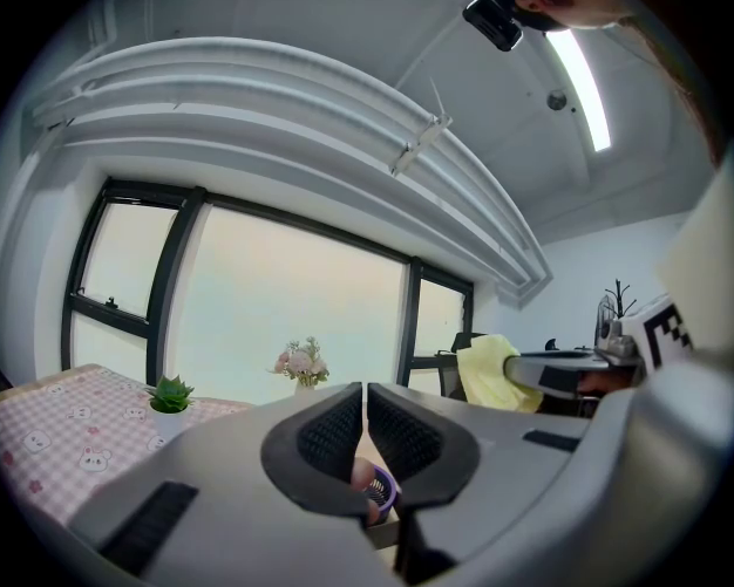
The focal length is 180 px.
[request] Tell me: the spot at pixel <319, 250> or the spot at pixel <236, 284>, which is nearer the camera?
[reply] the spot at pixel <236, 284>
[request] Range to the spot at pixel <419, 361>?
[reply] roughly 1.44 m
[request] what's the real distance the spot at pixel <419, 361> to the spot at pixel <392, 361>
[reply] roughly 0.26 m
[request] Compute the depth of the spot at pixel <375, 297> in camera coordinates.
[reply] roughly 1.38 m
